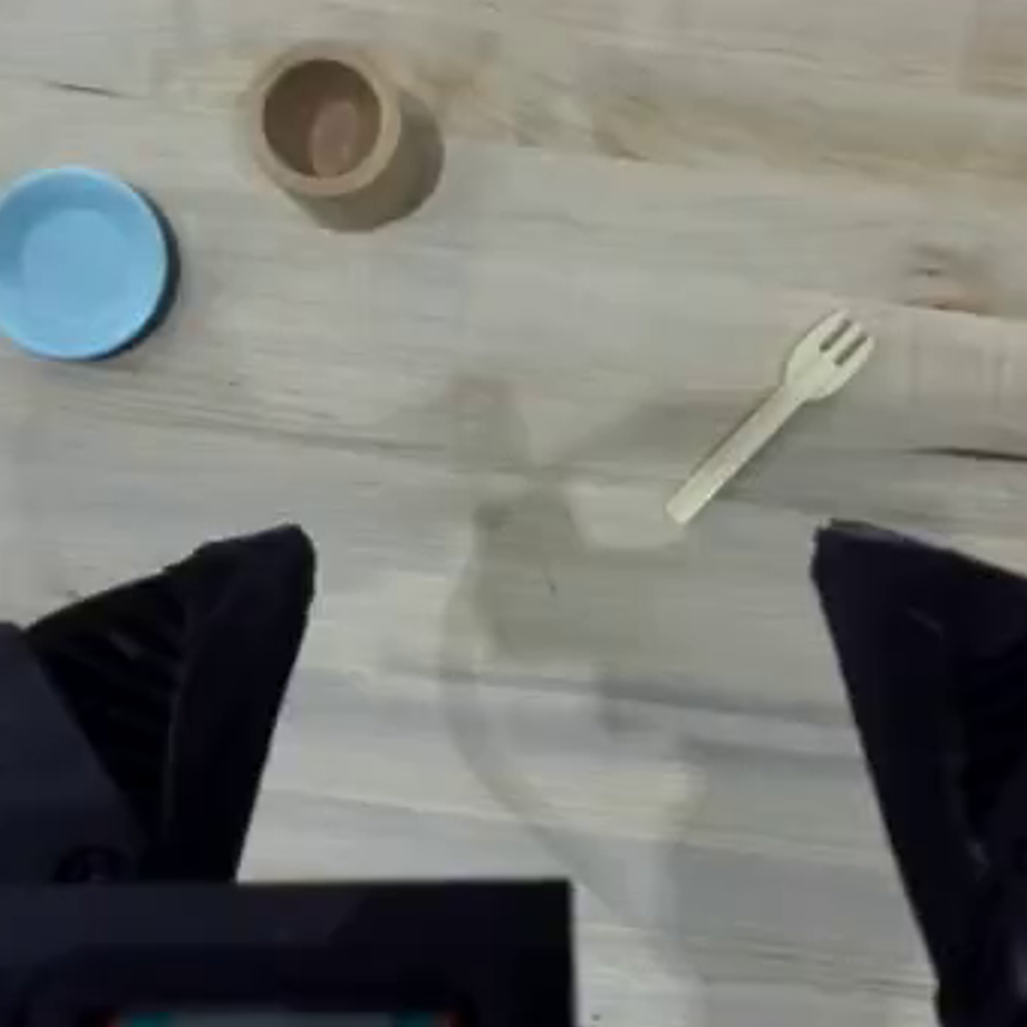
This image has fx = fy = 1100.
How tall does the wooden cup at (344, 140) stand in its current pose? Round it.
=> 6 cm.
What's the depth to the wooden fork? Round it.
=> 46 cm.
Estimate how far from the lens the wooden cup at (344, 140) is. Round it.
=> 43 cm.
